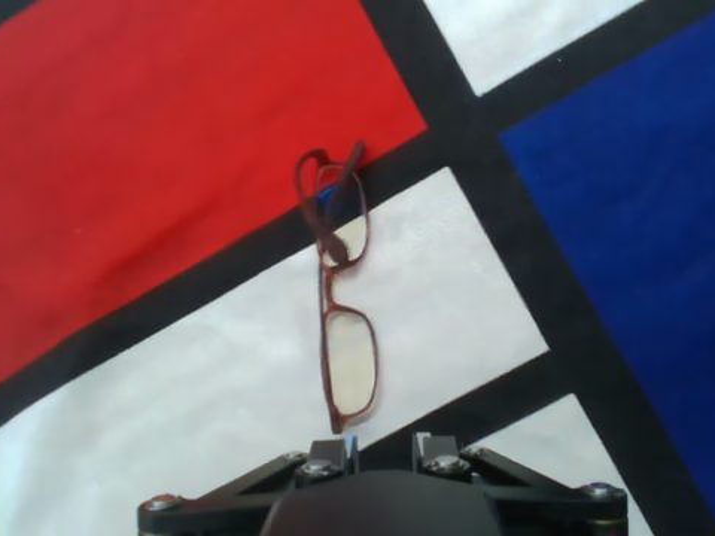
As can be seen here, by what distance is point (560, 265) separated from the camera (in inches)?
11.77

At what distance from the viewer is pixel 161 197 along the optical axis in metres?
0.343

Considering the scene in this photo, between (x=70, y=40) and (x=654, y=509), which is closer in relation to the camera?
(x=654, y=509)

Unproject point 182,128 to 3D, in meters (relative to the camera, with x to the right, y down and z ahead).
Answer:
(-0.087, -0.070, 0.343)

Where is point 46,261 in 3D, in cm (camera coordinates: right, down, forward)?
(-15.9, -0.4, 35.6)

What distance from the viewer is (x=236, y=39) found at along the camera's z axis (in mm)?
339

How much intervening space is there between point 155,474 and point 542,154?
241 mm

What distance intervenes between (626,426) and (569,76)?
15.8 cm

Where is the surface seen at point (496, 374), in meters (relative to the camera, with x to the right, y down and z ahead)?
(0.063, 0.048, 0.303)

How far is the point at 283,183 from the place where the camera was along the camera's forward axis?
1.082ft

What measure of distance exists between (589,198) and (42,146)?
0.276 m

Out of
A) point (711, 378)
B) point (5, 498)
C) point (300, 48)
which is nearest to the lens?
point (711, 378)

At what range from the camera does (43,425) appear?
351mm

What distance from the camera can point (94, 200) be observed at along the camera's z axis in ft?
1.153

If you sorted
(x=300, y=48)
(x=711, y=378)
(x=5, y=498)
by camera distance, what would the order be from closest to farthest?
1. (x=711, y=378)
2. (x=300, y=48)
3. (x=5, y=498)

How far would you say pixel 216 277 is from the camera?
0.335 m

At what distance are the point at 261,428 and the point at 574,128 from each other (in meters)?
0.203

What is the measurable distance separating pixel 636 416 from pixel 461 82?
0.170m

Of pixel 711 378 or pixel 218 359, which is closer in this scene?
pixel 711 378

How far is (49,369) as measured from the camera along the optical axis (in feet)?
1.155

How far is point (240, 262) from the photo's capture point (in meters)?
0.333

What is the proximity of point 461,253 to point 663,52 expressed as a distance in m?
0.127

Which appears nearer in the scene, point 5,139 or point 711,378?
point 711,378
